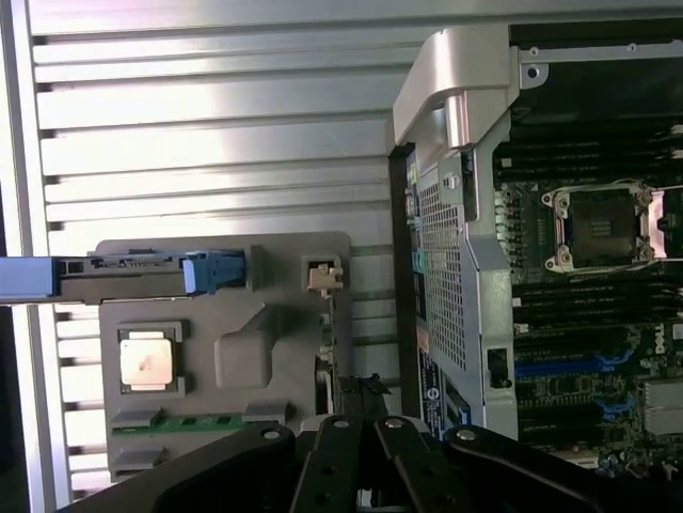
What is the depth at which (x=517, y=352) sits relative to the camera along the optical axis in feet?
1.163

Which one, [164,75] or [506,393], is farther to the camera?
[164,75]

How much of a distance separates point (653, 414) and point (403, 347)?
0.728 feet

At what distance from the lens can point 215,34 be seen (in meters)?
0.364

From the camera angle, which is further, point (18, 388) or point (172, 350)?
point (18, 388)

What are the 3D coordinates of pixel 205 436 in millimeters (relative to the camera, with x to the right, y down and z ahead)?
(-117, 152, 362)

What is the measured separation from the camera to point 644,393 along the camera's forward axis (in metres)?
0.360

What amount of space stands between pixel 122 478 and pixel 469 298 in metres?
0.317

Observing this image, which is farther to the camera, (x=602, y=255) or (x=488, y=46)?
(x=602, y=255)

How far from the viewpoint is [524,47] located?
0.203 meters

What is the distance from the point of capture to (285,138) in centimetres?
36.9

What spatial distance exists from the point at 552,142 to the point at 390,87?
5.76 inches

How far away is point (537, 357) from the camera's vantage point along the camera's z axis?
0.360 meters

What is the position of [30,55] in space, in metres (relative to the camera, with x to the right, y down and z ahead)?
(-0.271, -0.180, 0.363)

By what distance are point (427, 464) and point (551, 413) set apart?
1.100ft

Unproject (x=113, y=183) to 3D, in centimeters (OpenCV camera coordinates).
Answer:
(-20.0, -6.9, 36.7)

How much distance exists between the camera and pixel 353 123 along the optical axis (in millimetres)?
369

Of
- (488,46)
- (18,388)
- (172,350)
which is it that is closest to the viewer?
(488,46)

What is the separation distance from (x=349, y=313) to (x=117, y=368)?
0.673 feet

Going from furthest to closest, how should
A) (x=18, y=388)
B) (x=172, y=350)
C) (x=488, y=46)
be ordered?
1. (x=18, y=388)
2. (x=172, y=350)
3. (x=488, y=46)

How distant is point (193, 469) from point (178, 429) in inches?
11.38

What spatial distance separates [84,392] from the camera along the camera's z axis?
37.1 cm

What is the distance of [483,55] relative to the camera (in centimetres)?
20.1
